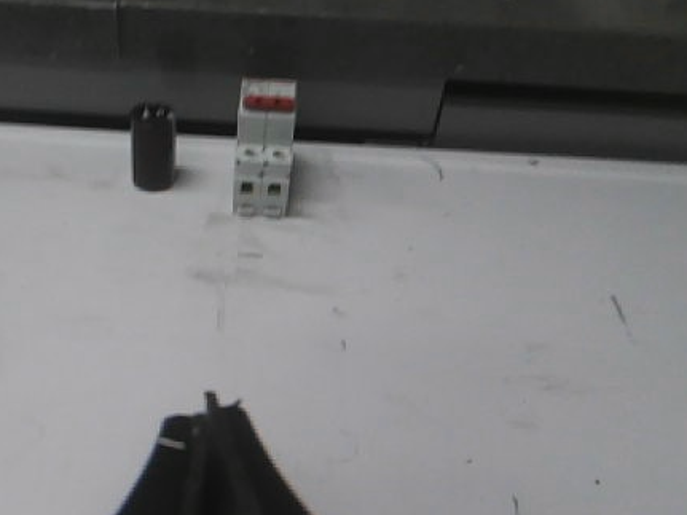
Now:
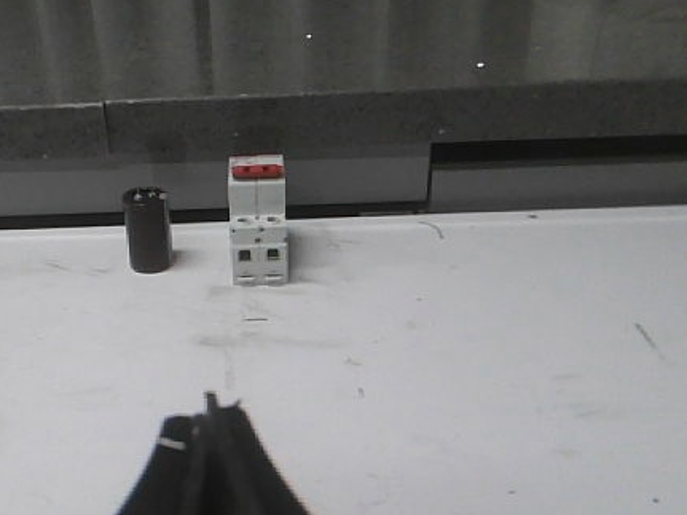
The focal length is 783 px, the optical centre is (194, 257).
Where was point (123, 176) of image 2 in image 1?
[131, 79]
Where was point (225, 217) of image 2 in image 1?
[231, 134]
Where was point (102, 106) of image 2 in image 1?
[116, 7]
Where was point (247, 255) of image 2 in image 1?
[249, 188]
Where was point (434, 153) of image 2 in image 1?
[448, 87]
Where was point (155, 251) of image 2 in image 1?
[158, 173]
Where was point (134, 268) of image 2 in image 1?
[136, 185]
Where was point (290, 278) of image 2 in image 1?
[289, 211]
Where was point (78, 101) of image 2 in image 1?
[89, 0]
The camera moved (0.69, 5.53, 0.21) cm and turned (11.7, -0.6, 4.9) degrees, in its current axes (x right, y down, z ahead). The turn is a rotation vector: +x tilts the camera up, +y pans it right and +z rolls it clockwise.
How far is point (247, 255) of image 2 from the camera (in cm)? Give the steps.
In image 1: (249, 188)
Lens distortion: small
Without the rotation = (249, 188) rotated by (-11.7, 0.6, -4.9) degrees = (258, 343)
Shift in y = 343 - 255 = 88 px
Pixels from centre = 343 - 257 = 86 px
Depth = (focal length * move down - pixels from centre * move ahead) / shift = (783 * 5.53 - 86 * 0.21) / 88 = (4329.99 - 18.06) / 88 = 4311.93 / 88 = 49.0 cm
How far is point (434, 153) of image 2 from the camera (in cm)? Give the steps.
In image 1: (448, 87)
Lens distortion: small
Without the rotation = (448, 87) rotated by (-11.7, 0.6, -4.9) degrees = (442, 228)
Shift in y = 228 - 153 = 75 px
Pixels from centre = 228 - 257 = -29 px
Depth = (focal length * move down - pixels from centre * move ahead) / shift = (783 * 5.53 - (-29) * 0.21) / 75 = (4329.99 - (-6.09)) / 75 = 4336.08 / 75 = 57.8 cm
